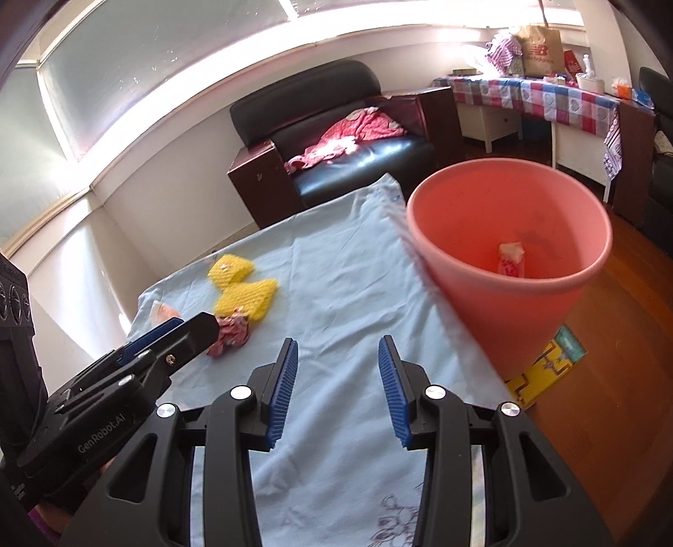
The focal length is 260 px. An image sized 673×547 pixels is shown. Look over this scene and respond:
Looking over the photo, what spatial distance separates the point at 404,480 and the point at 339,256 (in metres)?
0.242

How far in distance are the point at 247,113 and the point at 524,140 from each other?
184.5 cm

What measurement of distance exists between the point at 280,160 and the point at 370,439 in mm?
802

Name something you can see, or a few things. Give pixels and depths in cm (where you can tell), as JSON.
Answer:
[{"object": "pink bin", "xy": [491, 309], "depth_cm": 17.3}, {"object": "foam nets", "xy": [244, 285]}, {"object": "crumpled wrapper", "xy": [231, 332], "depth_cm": 25.1}]

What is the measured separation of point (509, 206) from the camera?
288mm

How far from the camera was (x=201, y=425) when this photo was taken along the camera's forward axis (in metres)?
0.063

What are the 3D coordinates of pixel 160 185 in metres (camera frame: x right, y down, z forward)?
(-1.051, -0.547, 1.212)

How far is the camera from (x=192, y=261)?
62.88 inches

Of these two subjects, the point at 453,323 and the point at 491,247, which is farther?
the point at 491,247

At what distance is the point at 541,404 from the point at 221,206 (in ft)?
5.529

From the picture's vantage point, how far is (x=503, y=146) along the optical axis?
1353 mm

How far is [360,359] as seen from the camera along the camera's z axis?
199mm

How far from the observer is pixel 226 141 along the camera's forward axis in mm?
1222

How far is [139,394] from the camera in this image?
0.217ft

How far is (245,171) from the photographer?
29.27 inches

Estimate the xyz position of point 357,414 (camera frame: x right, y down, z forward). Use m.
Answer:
(0.015, 0.097, 0.166)

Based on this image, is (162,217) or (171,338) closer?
(171,338)

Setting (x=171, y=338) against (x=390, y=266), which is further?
(x=390, y=266)
